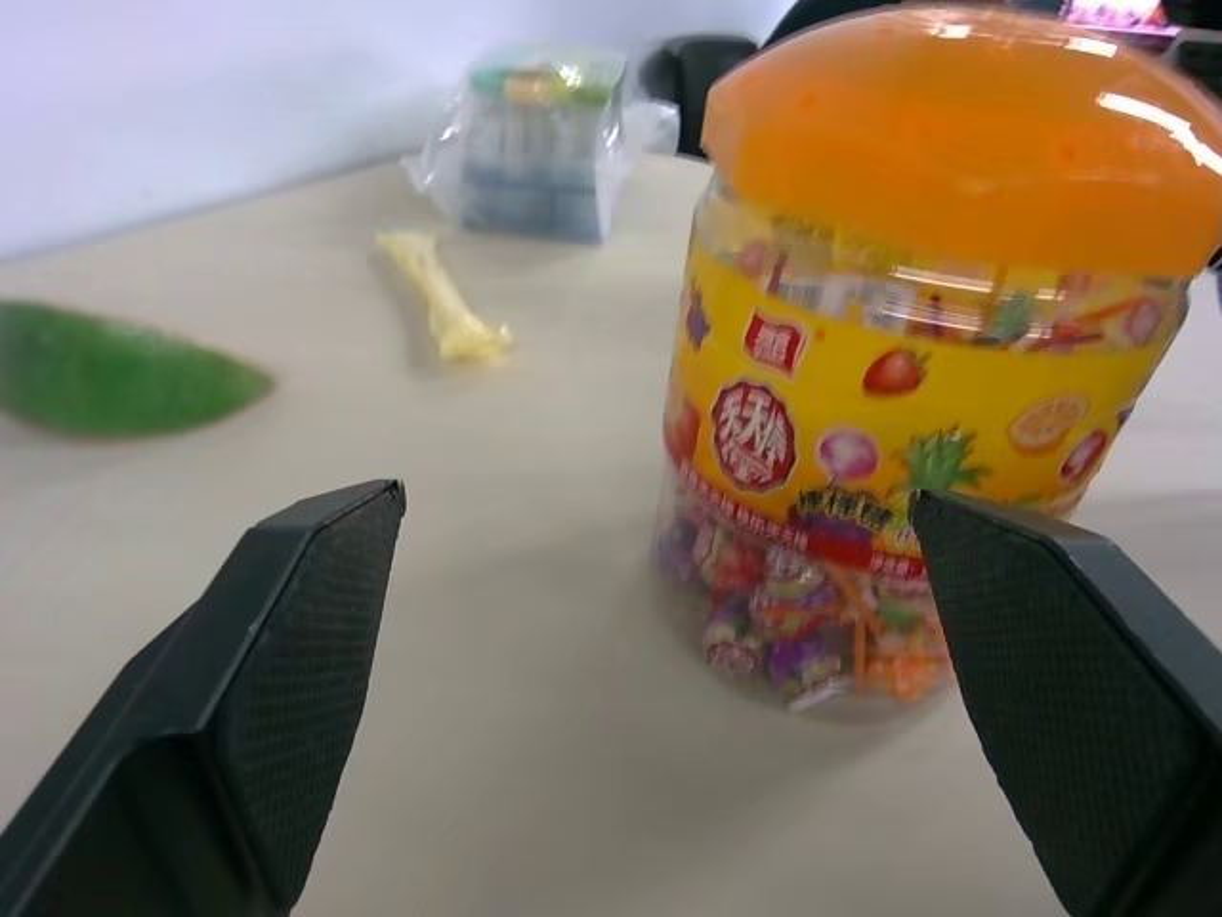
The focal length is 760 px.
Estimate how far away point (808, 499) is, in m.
0.202
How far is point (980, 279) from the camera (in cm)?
15.7
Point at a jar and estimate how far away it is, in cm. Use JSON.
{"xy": [898, 400], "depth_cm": 17.5}
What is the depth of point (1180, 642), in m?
0.062
